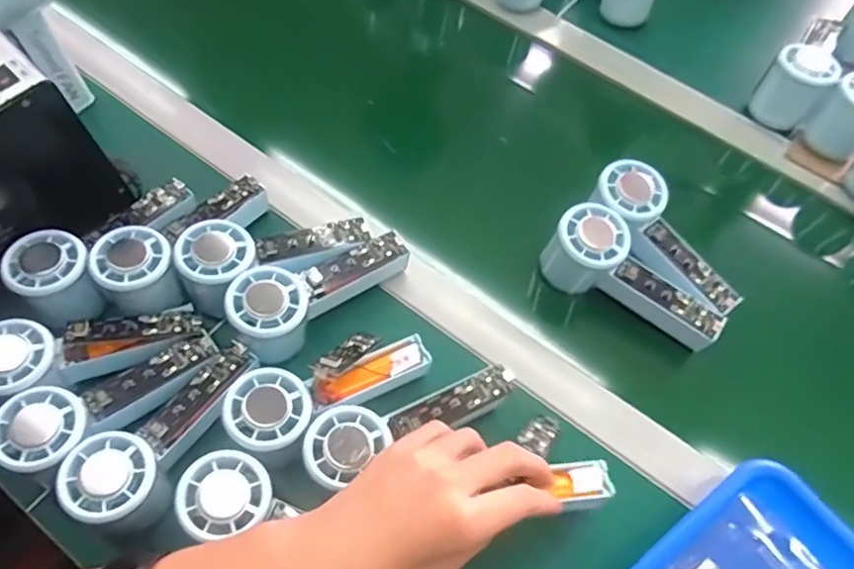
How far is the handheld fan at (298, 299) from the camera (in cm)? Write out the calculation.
Endpoints: (246, 347), (394, 232)
Real size ≈ 14.6 cm
Apparent size = √((394 - 246)² + (347 - 232)²) = 187 px
Focal length ≈ 590 px
Distance from the camera = focal length · real size / apparent size = 590 · 14.6 / 187 = 46.1 cm
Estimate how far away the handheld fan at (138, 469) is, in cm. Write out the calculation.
Endpoints: (55, 497), (257, 364)
Real size ≈ 16.8 cm
Apparent size = √((257 - 55)² + (497 - 364)²) = 242 px
Distance from the camera = focal length · real size / apparent size = 590 · 16.8 / 242 = 41.0 cm
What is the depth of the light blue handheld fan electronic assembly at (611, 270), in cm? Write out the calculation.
Endpoints: (552, 235), (726, 322)
Real size ≈ 15.8 cm
Apparent size = √((726 - 552)² + (322 - 235)²) = 195 px
Distance from the camera = focal length · real size / apparent size = 590 · 15.8 / 195 = 47.8 cm
